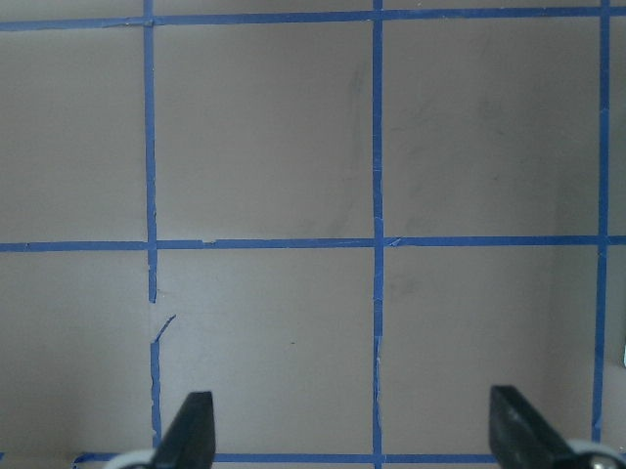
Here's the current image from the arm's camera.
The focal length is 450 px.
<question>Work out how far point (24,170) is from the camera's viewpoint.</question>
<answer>49.3 centimeters or so.</answer>
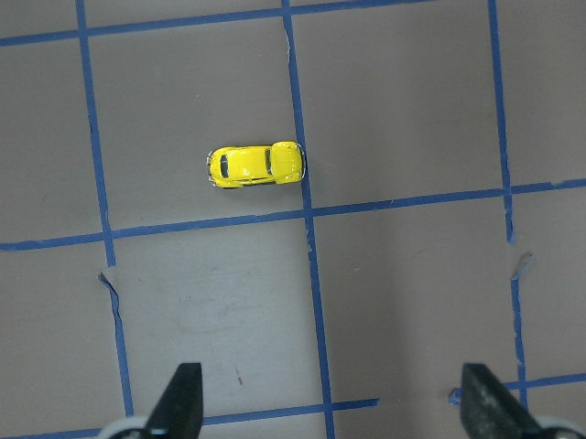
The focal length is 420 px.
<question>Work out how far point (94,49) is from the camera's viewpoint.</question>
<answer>49.4 centimeters or so.</answer>
